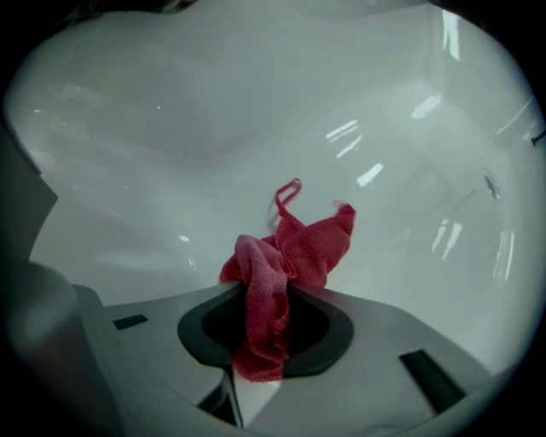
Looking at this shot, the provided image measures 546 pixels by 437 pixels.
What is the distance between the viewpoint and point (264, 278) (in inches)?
3.60

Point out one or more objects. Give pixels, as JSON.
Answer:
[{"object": "red cloth", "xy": [290, 252]}]

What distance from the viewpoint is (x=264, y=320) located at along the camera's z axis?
0.079 m

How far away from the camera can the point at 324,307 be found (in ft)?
0.197

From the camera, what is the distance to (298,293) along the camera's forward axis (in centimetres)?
8.2

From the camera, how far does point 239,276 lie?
0.101 m

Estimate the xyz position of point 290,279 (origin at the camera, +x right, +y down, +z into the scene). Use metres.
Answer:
(0.015, 0.054, 0.100)

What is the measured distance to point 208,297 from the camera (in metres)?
0.067

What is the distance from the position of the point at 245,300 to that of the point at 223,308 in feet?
0.083

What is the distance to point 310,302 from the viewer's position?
0.069 m

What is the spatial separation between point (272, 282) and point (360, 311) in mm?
62

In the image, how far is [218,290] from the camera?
0.077m

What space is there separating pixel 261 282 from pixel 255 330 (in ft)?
0.129

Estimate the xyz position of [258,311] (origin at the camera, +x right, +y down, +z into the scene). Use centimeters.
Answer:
(-1.0, 7.1, 8.1)

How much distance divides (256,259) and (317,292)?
0.168 ft
